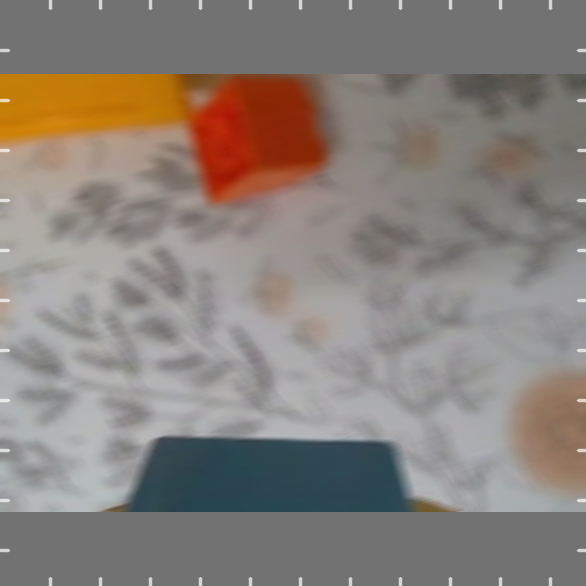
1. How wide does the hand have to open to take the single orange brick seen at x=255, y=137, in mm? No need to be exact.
About 42 millimetres.
